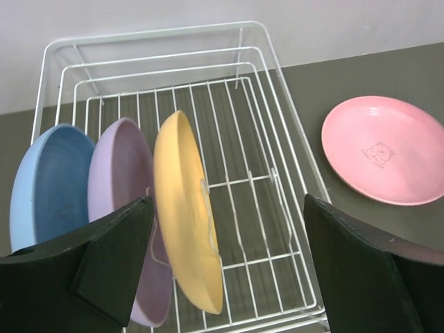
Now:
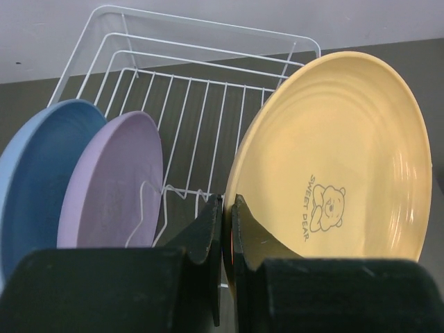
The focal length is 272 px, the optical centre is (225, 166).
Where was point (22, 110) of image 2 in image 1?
hidden
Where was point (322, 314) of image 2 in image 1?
on the gripper
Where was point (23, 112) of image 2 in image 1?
hidden
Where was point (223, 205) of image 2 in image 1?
on the gripper
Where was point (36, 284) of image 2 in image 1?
on the gripper
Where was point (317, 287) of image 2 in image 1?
on the gripper
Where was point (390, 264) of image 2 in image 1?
on the gripper
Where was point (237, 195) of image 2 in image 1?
moved
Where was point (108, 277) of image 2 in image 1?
on the gripper
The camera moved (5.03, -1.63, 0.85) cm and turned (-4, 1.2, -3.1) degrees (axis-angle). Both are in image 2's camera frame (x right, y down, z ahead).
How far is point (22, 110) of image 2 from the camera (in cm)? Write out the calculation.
In image 1: hidden, so can't triangulate
Depth by eye ≈ 41.4 cm
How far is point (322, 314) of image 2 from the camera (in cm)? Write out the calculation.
In image 1: it moves with the camera, so can't triangulate
Depth by eye ≈ 2.9 cm
